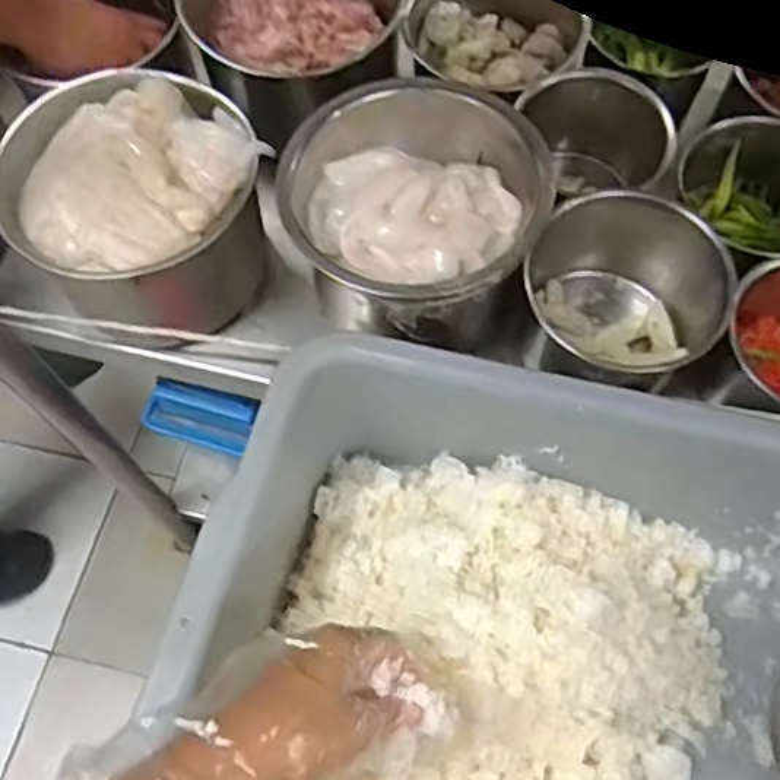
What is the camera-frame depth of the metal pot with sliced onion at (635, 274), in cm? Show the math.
Opposite edges: (522, 282), (737, 282)
Physical size across the line of sight ~ 14.9 cm
Size in pixels = 737 - 522 = 215 px
Focal length ~ 820 px
Depth = focal length * physical size / size in pixels = 820 * 14.9 / 215 = 56.8 cm
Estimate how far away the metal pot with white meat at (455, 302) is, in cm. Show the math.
Opposite edges: (275, 199), (555, 199)
Physical size across the line of sight ~ 19.5 cm
Size in pixels = 555 - 275 = 280 px
Depth = focal length * physical size / size in pixels = 820 * 19.5 / 280 = 57.1 cm
